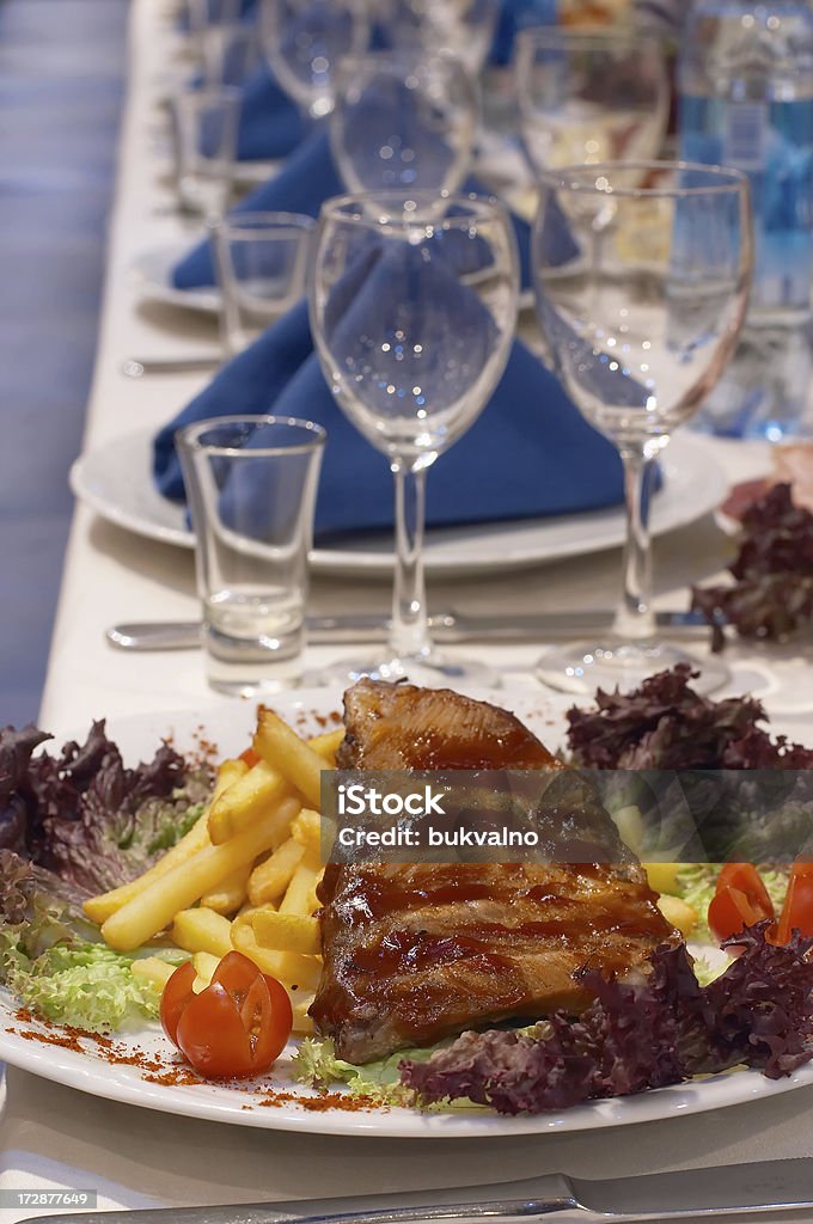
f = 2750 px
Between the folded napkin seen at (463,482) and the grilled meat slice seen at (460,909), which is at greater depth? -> folded napkin
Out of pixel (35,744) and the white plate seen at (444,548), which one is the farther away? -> white plate seen at (444,548)
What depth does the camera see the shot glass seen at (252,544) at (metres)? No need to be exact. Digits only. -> 0.96
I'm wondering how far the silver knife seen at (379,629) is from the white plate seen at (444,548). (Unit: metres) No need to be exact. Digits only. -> 0.05
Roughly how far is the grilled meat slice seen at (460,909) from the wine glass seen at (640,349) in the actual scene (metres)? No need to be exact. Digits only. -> 0.28
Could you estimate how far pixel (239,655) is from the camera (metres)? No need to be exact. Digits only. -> 0.97
